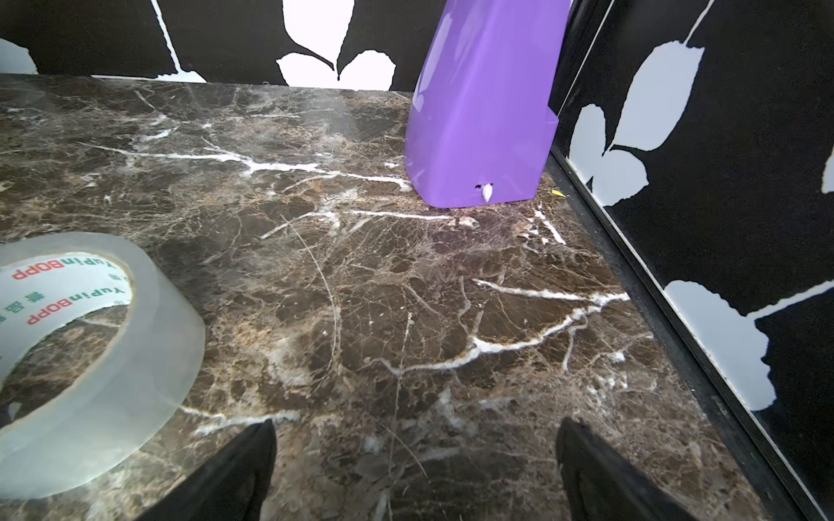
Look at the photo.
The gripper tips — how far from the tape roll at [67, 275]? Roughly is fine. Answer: Around 19 cm.
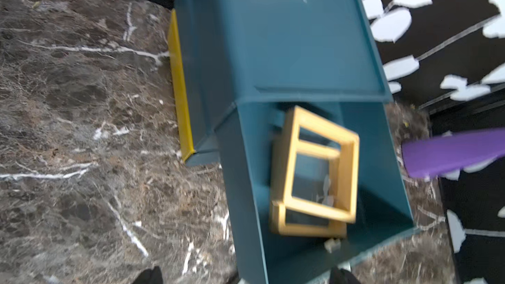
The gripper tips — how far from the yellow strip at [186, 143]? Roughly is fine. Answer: Around 24 cm.
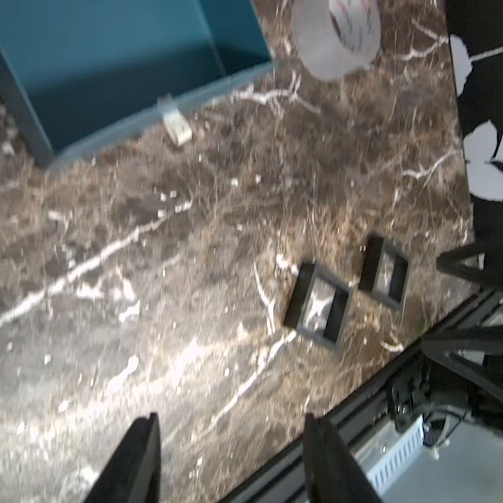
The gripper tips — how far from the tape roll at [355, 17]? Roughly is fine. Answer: Around 45 cm.
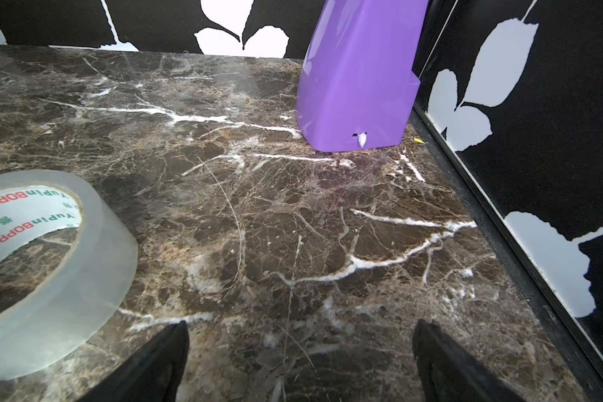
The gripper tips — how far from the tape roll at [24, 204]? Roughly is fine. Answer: Around 19 cm.
